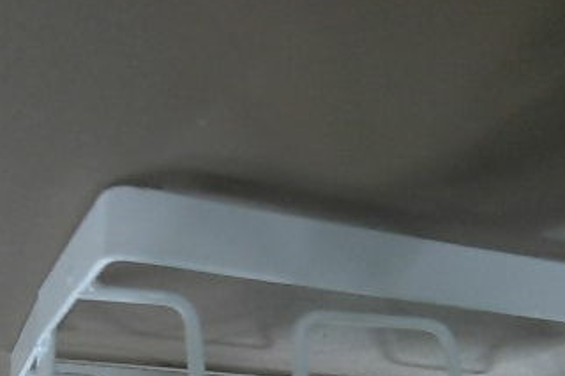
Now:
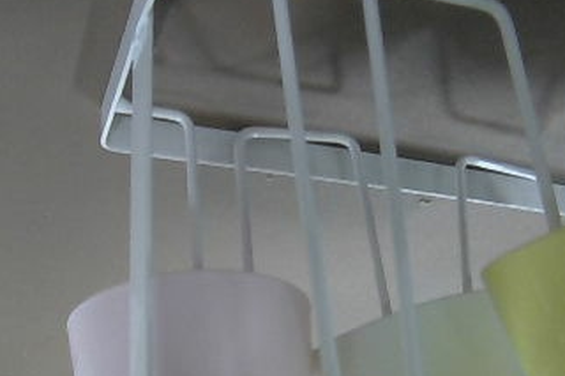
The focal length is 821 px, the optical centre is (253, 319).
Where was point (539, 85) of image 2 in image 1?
[483, 346]
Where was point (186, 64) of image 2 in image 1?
[100, 331]
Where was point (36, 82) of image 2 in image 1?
out of view
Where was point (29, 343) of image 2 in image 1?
out of view
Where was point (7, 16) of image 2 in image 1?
out of view
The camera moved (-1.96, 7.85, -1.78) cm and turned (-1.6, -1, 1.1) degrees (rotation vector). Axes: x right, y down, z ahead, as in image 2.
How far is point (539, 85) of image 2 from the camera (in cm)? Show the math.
Match in image 1: (483, 346)
Lens distortion: small
With the camera's turn undone = (483, 346) rotated by (1.6, 1, -1.1) degrees = (499, 319)
Shift in y = 319 - 85 = 234 px
Pixels from centre = 319 - 319 = 0 px
Depth = (focal length * move down - pixels from centre * move ahead) / shift = (821 * 7.85 - 0 * (-1.78)) / 234 = (6444.85 - 0) / 234 = 6444.85 / 234 = 27.5 cm
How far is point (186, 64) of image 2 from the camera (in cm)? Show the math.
Match in image 1: (100, 331)
Lens distortion: small
With the camera's turn undone = (100, 331) rotated by (1.6, 1, -1.1) degrees = (115, 311)
Shift in y = 311 - 64 = 247 px
Pixels from centre = 311 - 319 = -8 px
Depth = (focal length * move down - pixels from centre * move ahead) / shift = (821 * 7.85 - (-8) * (-1.78)) / 247 = (6444.85 - 14.24) / 247 = 6430.61 / 247 = 26.0 cm
